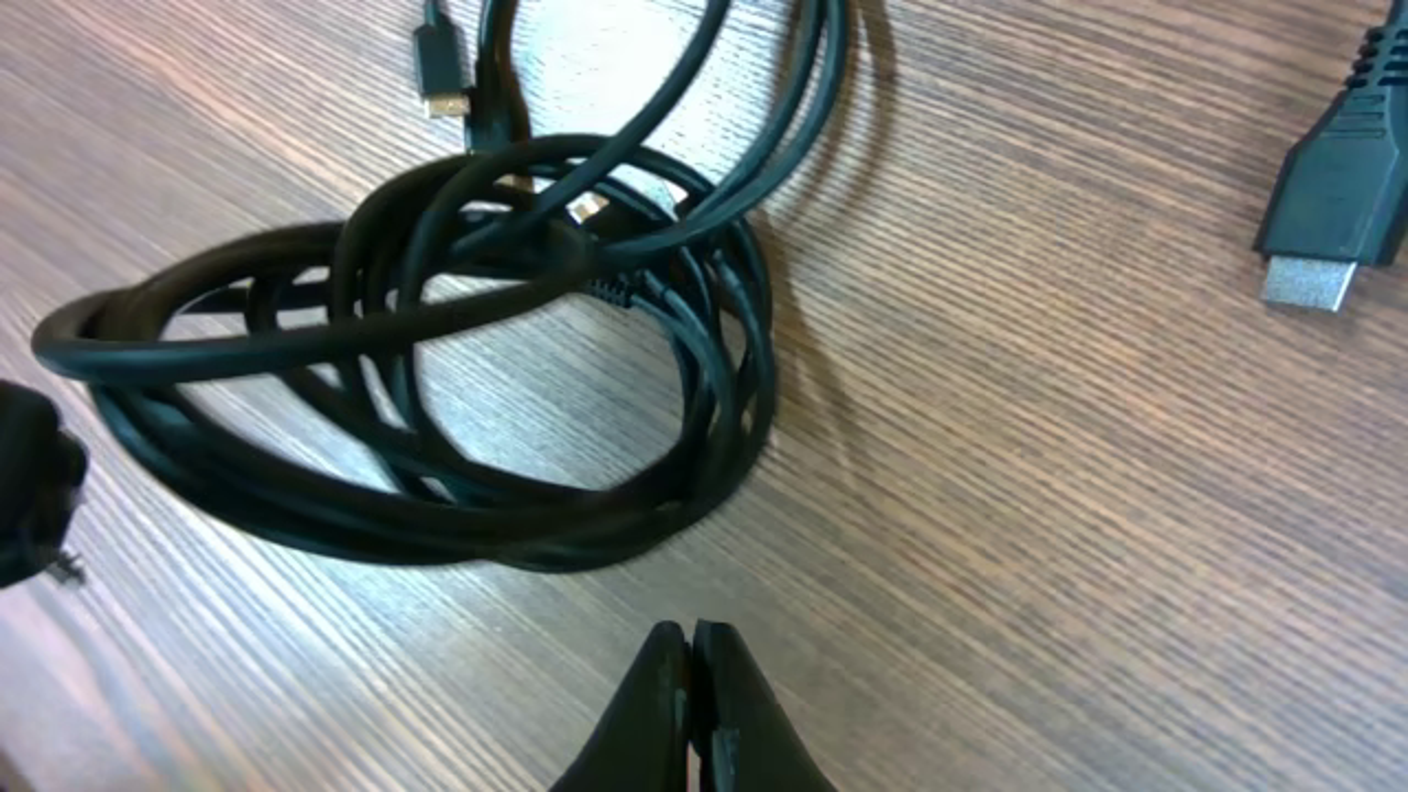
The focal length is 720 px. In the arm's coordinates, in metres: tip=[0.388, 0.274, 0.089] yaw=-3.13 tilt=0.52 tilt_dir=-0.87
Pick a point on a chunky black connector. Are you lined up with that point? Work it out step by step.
Chunky black connector: pixel (40, 454)
Spot straight below the gripper: (828, 516)
Error right in the picture ≈ -0.049 m
Error up in the picture ≈ 0.030 m
Picture right, in the arm's axes = (cos(yaw), sin(yaw)) = (cos(-3.13), sin(-3.13)) = (-1.000, -0.012)
Picture up, in the arm's axes = (-sin(yaw), cos(yaw)) = (0.012, -1.000)
Move = error right × picture right + error up × picture up = -0.049 × (-1.000, -0.012) + 0.030 × (0.012, -1.000) = (0.049, -0.029) m
Goal = tip + move = (0.388, 0.274) + (0.049, -0.029) = (0.437, 0.245) m
Distance to move = √(0.049² + (-0.029)²) = 0.057 m
Lined up (within 0.02 m)? 0.057 ≥ 0.02, so no
